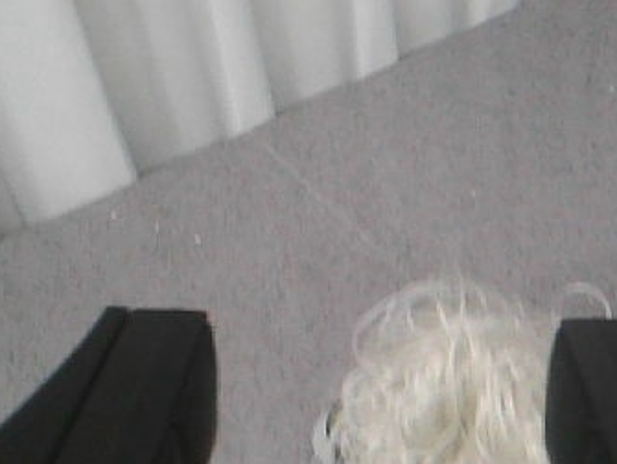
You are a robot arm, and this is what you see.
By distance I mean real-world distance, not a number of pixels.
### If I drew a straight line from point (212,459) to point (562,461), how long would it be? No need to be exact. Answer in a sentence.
From point (212,459) to point (562,461) it is 45 cm.

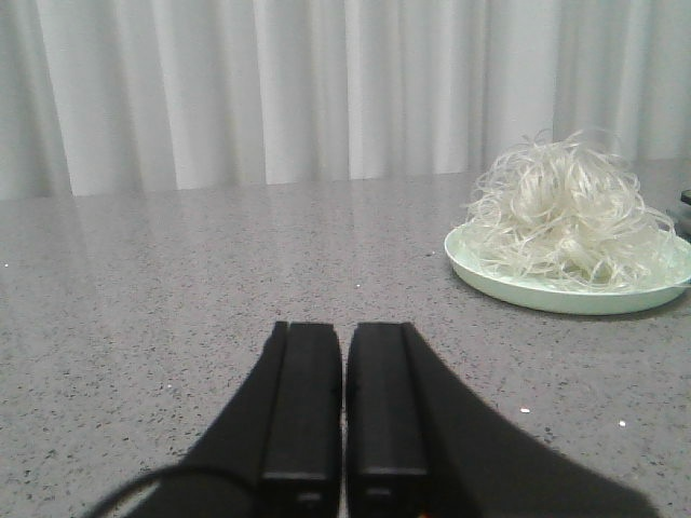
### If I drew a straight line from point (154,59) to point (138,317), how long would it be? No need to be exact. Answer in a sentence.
From point (154,59) to point (138,317) it is 48 cm.

